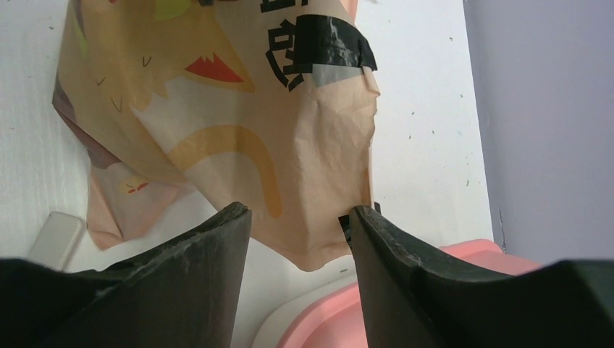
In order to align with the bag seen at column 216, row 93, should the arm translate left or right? Left.
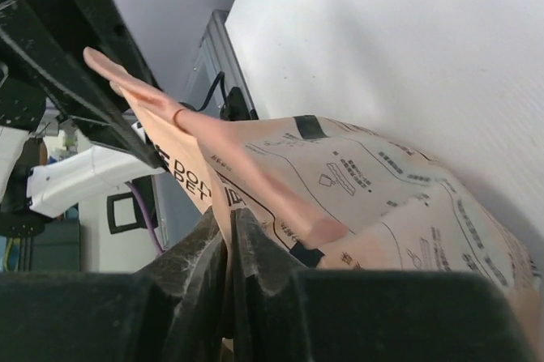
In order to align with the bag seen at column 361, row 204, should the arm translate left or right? Right.
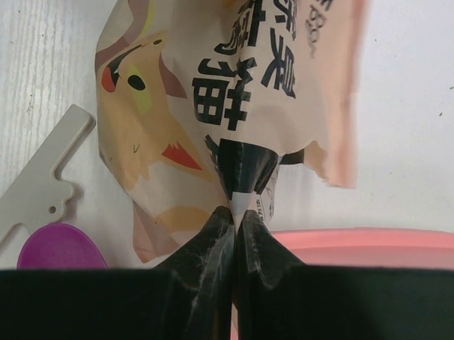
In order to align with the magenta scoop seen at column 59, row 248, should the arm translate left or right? Left.
